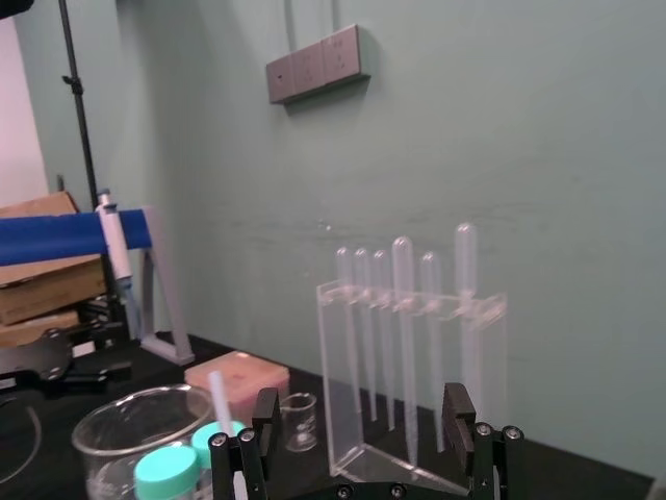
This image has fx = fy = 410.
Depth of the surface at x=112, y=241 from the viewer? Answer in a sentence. Relative to the camera, the surface at x=112, y=241 sits at a depth of 25.2 in.
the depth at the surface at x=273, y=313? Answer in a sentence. The surface at x=273, y=313 has a depth from the camera of 44.2 in.
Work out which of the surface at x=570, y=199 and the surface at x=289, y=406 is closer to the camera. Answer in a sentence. The nearer to the camera, of the surface at x=570, y=199 and the surface at x=289, y=406, is the surface at x=289, y=406.
